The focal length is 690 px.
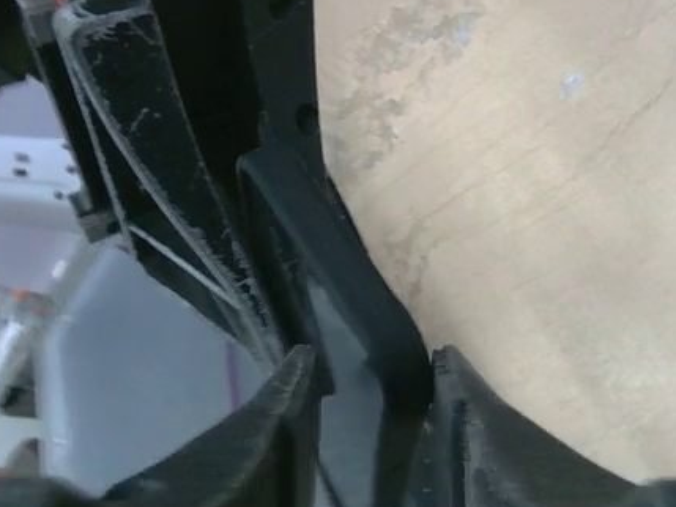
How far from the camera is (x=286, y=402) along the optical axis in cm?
10.5

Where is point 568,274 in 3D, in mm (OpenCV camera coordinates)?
(126, 12, 366)

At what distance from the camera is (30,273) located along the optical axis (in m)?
1.07

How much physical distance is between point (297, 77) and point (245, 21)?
2.1 centimetres

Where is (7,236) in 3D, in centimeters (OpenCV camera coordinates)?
(-46.7, -2.2, 100.0)

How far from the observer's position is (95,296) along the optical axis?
879mm

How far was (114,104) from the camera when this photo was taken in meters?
0.17

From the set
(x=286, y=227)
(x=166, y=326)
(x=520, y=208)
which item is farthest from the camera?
(x=166, y=326)

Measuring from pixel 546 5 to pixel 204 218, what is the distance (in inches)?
12.56

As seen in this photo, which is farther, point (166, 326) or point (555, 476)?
point (166, 326)

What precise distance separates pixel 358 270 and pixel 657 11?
11.78 inches

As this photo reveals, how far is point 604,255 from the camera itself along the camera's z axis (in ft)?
1.15

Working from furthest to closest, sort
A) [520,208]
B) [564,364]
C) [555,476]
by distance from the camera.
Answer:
[520,208] > [564,364] > [555,476]

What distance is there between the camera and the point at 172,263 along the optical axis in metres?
0.23

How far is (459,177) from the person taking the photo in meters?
0.45

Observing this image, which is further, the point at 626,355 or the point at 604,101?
the point at 604,101

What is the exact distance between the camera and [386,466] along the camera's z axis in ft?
0.56

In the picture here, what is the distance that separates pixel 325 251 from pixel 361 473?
0.07 metres

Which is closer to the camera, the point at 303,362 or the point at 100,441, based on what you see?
the point at 303,362

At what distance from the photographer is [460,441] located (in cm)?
9.2

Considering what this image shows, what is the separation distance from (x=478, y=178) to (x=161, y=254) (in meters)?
0.26

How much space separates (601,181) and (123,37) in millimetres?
278

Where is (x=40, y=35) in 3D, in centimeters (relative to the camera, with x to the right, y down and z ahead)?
(-7.2, -5.3, 17.3)
